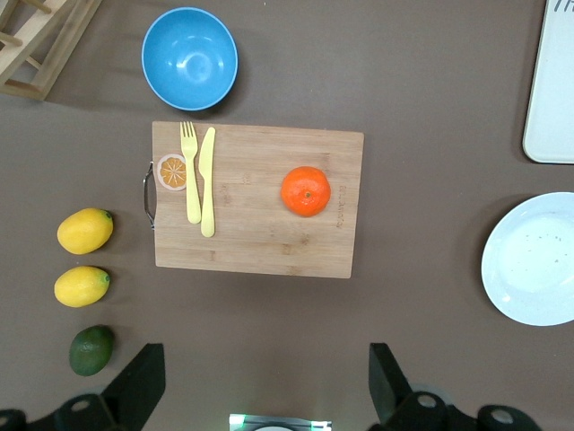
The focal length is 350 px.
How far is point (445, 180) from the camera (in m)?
0.559
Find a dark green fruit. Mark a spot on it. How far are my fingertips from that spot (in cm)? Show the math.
Where the fingertips would meet: pixel (268, 350), depth ≈ 16.4 cm
Dark green fruit: pixel (91, 349), depth ≈ 56.3 cm
Ahead = object depth - fingertip depth = 56.3 - 16.4 = 39.9 cm
Right of the fingertips ≈ -31.4 cm
Down from the fingertips ≈ 15.0 cm
Total distance = sqrt(ahead^2 + right^2 + down^2) = sqrt(39.9^2 + (-31.4)^2 + 15.0^2) = 52.9 cm
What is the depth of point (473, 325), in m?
0.605
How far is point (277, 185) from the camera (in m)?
0.553
